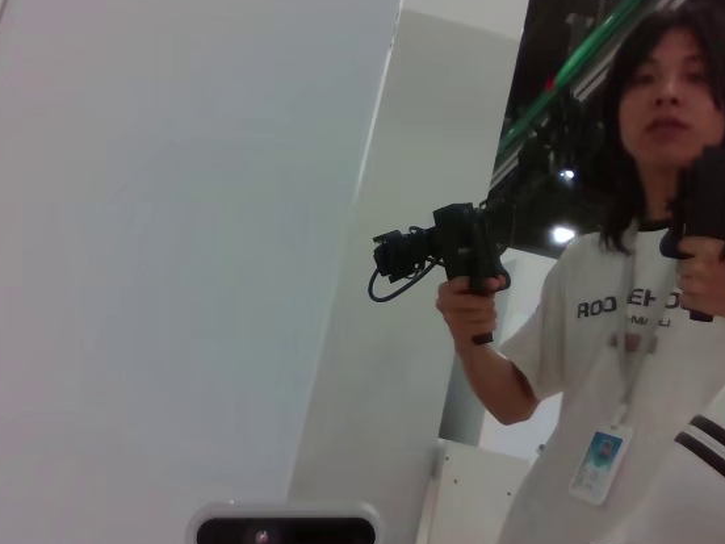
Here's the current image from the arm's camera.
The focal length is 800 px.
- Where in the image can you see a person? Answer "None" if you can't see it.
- [648, 279]
